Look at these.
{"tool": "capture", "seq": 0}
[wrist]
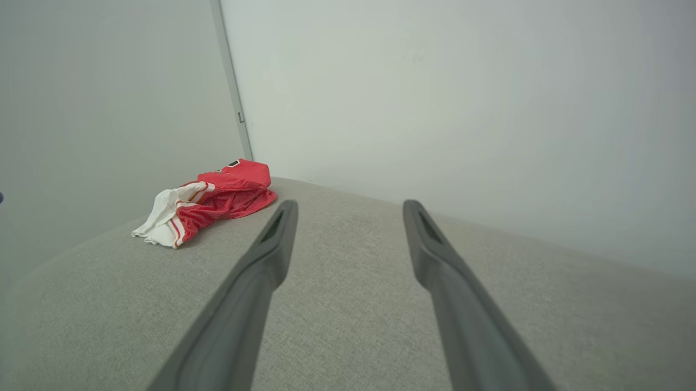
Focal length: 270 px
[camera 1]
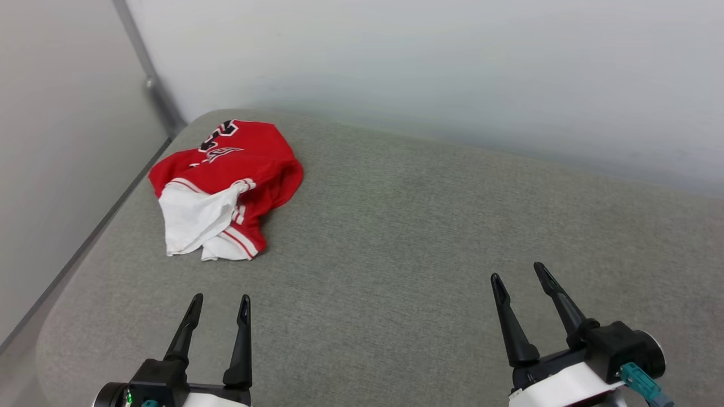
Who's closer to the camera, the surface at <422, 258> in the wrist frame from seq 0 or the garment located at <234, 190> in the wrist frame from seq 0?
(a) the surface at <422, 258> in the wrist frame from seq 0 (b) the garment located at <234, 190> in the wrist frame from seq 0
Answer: a
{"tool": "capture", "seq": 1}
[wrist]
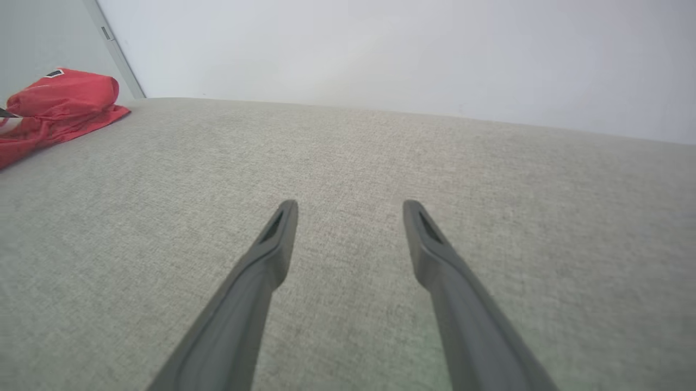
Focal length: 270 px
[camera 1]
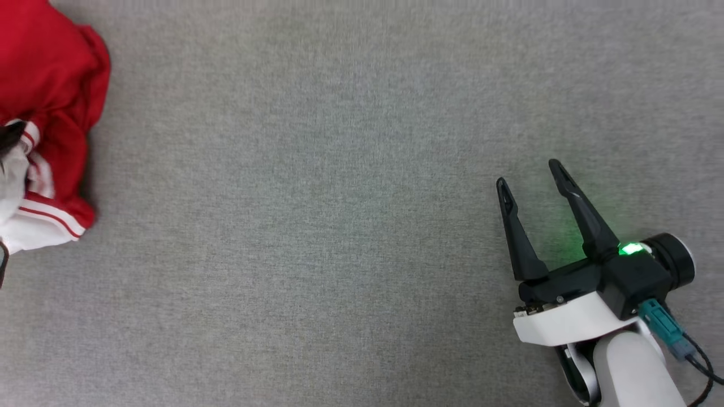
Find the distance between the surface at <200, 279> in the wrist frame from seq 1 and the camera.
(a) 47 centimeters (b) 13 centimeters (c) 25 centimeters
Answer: b
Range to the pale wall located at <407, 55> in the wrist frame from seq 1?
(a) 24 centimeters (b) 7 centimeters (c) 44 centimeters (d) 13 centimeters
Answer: c
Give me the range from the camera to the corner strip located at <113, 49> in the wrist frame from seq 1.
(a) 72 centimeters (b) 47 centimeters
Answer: a
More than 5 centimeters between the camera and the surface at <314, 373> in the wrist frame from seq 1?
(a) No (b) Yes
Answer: b
